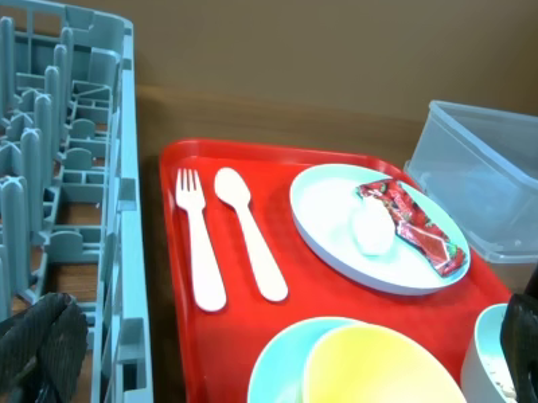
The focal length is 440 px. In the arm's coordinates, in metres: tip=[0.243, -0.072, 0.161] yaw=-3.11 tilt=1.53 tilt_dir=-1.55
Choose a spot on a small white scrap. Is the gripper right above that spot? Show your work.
Small white scrap: at (371, 231)
Going straight down, the gripper lands: below the picture
Offset right in the picture ~ 0.122 m
Offset up in the picture ~ 0.260 m
Picture right, in the arm's axes = (cos(yaw), sin(yaw)) = (cos(-3.11), sin(-3.11)) = (-1.000, -0.032)
Picture up, in the arm's axes = (-sin(yaw), cos(yaw)) = (0.032, -1.000)
Move = offset right * picture right + offset up * picture up = 0.122 * (-1.000, -0.032) + 0.260 * (0.032, -1.000) = (-0.114, -0.264) m
New position = tip + move = (0.243, -0.072) + (-0.114, -0.264) = (0.129, -0.336) m
Distance to move = sqrt((-0.114)**2 + (-0.264)**2) = 0.288 m
Lined up (within 0.02 m)? 0.288 >= 0.02, so no
